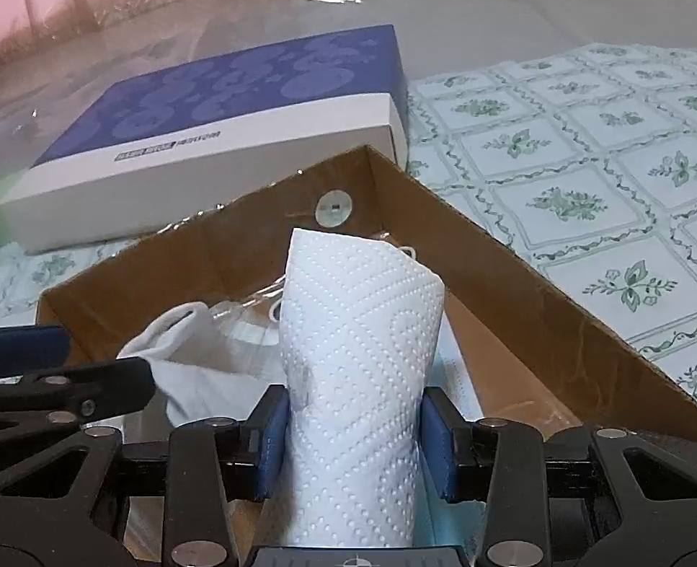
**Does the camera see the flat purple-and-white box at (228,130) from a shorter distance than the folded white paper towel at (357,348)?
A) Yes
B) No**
B

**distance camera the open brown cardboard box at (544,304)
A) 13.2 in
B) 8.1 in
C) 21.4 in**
B

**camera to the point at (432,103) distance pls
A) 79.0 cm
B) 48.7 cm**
B

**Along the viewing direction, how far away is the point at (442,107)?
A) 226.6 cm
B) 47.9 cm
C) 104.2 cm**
B

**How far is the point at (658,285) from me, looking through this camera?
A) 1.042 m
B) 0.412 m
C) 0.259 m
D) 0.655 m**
C

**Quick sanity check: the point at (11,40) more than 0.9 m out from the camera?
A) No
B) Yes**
B

